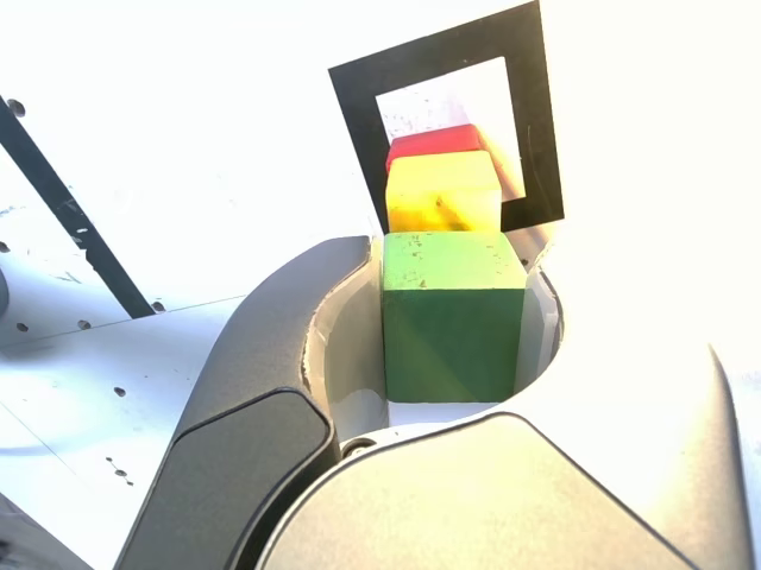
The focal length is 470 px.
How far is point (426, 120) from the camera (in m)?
0.227
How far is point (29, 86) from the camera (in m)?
0.238
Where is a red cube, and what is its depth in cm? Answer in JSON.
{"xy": [431, 144], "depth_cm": 21.3}
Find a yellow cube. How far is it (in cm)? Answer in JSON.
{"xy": [442, 196], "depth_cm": 16.1}
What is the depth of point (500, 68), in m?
0.211
